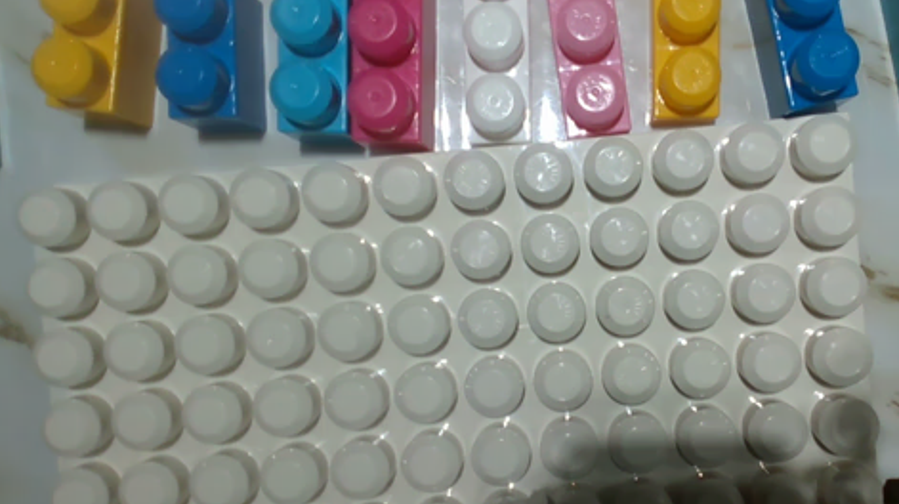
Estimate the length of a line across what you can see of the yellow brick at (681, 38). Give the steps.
Actual span ≈ 3.0 cm
Endpoints: (653, 38), (718, 38)
Span in pixels = 718 − 653 = 65 px
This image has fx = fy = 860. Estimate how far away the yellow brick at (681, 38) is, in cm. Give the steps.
Depth = focal length × actual span ÷ span in pixels = 860 × 3.0 ÷ 65 = 39.7 cm
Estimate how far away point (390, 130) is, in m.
0.376
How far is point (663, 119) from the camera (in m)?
0.407
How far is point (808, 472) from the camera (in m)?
0.400
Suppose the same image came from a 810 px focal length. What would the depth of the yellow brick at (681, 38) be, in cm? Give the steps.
Depth = focal length × actual span ÷ span in pixels = 810 × 3.0 ÷ 65 = 37.4 cm
